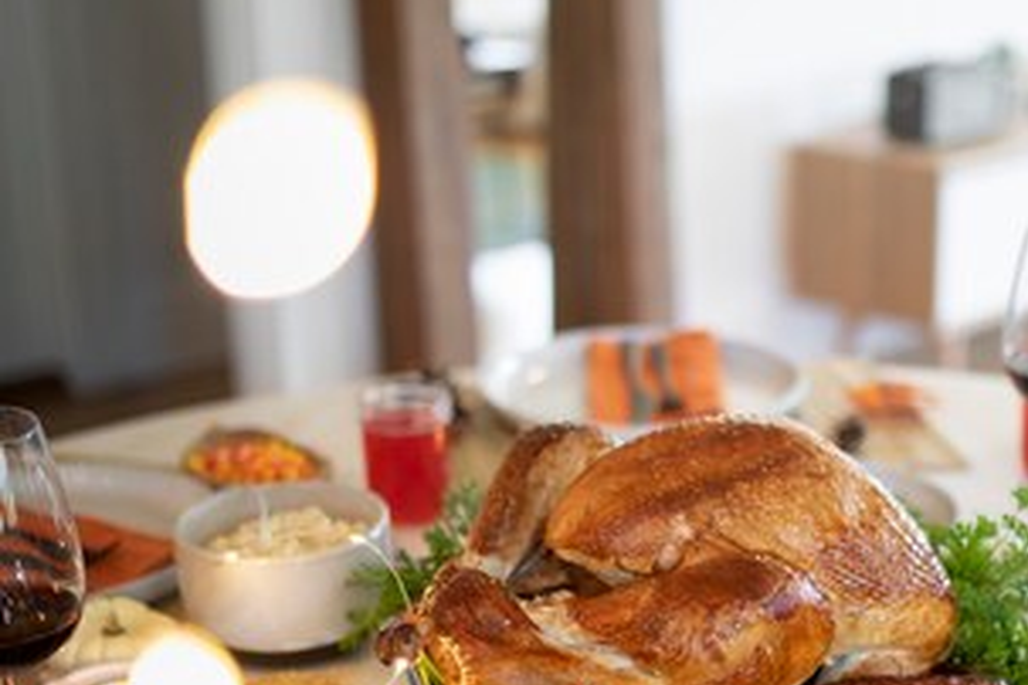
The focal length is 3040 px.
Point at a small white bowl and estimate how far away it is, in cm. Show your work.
Pixel: (279, 578)
Edge pixels: (181, 591), (391, 537)
Apparent size = sqrt((391 - 181)^2 + (591 - 537)^2) = 217 px
Real size ≈ 14.7 cm
Depth = focal length * real size / apparent size = 3040 * 14.7 / 217 = 205.9 cm
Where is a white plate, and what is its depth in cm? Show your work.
Pixel: (564, 378)
Edge pixels: (483, 381), (802, 374)
Apparent size = sqrt((802 - 483)^2 + (381 - 374)^2) = 319 px
Real size ≈ 26.9 cm
Depth = focal length * real size / apparent size = 3040 * 26.9 / 319 = 256.4 cm
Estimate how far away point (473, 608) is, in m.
1.862
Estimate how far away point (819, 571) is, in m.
1.892
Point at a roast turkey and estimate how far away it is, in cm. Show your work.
Pixel: (676, 581)
Edge pixels: (412, 615), (934, 554)
Apparent size = sqrt((934 - 412)^2 + (615 - 554)^2) = 526 px
Real size ≈ 32.9 cm
Depth = focal length * real size / apparent size = 3040 * 32.9 / 526 = 190.1 cm
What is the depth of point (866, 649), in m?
1.905
